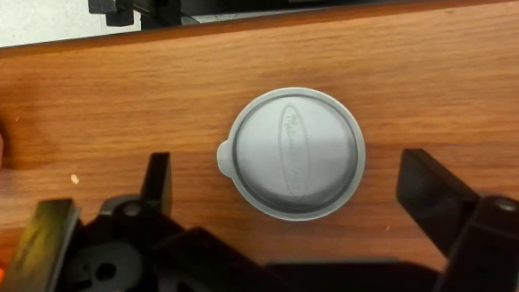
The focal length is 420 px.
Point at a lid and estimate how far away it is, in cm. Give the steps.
Pixel: (296, 153)
Endpoints: (249, 102), (343, 205)
Span in pixels = sqrt((343 - 249)**2 + (205 - 102)**2) = 139 px
True span ~ 6.6 cm
Distance = focal length * true span / span in pixels = 420 * 6.6 / 139 = 19.9 cm
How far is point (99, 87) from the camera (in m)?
0.228
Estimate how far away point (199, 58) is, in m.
0.212
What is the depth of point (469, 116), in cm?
18.7
